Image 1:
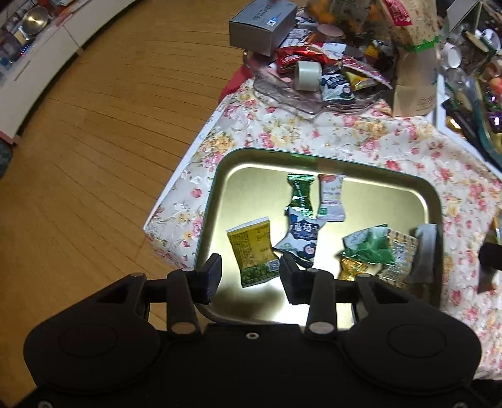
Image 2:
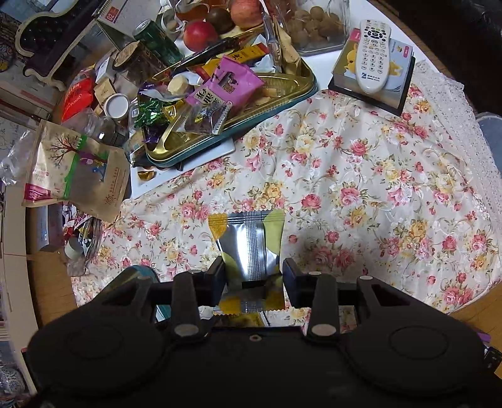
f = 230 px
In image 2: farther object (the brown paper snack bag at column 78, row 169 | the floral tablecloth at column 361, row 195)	The brown paper snack bag.
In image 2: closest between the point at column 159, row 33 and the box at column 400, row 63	The box at column 400, row 63.
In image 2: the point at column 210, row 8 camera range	42.5 centimeters.
